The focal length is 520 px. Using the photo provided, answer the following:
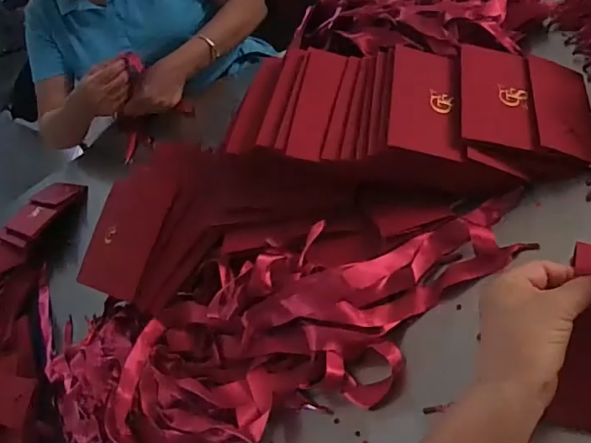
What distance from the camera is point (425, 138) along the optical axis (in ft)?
1.463

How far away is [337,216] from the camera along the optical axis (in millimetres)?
500

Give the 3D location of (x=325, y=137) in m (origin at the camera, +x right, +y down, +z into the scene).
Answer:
(0.025, -0.077, 0.475)

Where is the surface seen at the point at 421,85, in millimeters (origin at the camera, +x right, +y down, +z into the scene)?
(113, -134, 479)

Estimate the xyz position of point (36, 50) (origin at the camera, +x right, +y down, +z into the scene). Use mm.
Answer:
(-559, -384, 955)

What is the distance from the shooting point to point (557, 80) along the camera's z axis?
18.83 inches

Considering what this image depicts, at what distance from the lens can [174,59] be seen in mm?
868

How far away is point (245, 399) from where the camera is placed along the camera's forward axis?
1.465 ft

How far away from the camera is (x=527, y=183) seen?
0.445 metres

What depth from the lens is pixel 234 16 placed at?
0.900 meters

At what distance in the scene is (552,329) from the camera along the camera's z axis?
0.971 ft

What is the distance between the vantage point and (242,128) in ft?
1.718
